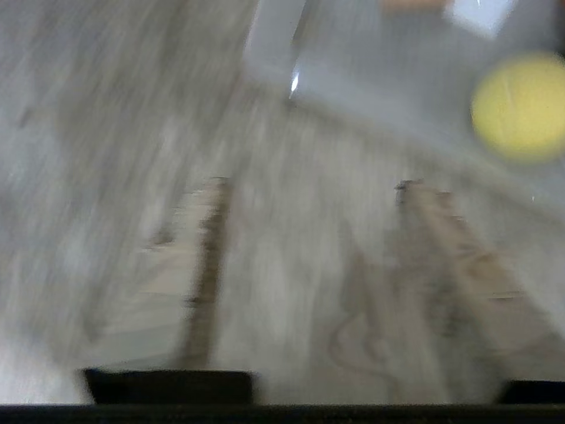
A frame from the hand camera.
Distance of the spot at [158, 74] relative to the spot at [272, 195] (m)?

0.160

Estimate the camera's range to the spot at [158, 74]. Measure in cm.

36.3

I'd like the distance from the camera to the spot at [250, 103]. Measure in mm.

349

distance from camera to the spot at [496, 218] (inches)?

12.8

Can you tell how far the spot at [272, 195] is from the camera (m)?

0.379

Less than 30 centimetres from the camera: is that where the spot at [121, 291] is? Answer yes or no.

No.

